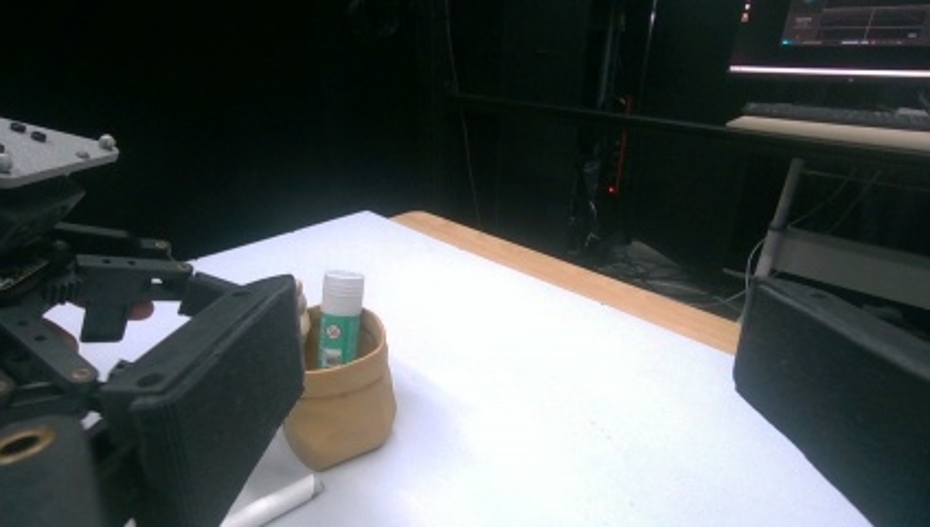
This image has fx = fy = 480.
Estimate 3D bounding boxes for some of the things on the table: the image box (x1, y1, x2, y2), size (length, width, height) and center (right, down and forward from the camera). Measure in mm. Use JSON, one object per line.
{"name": "brown paper bag", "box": [283, 307, 397, 470], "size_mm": [70, 61, 77], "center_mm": [-75, 82, 306]}

